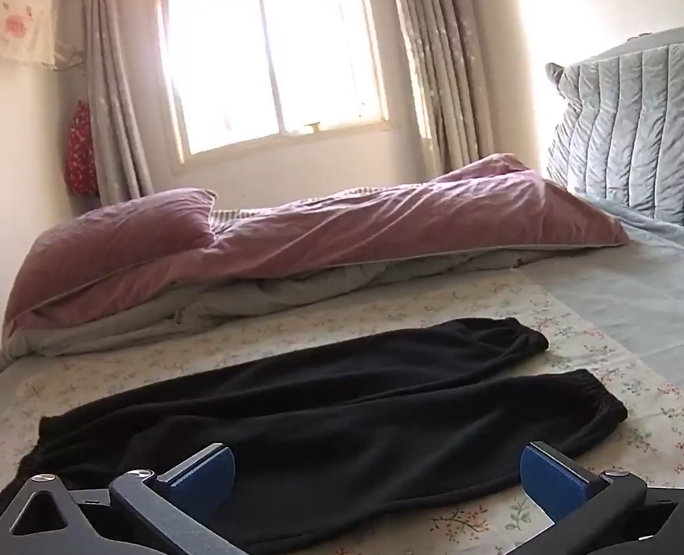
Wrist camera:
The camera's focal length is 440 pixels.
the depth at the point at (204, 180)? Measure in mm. roughly 2821 mm
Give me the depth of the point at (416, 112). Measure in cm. roughly 260.4 cm
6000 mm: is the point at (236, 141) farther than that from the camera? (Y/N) N
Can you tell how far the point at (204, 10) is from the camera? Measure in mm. roughly 2566 mm
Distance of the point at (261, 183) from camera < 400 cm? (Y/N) Y
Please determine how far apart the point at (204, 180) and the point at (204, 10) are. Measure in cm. roughly 124.6 cm
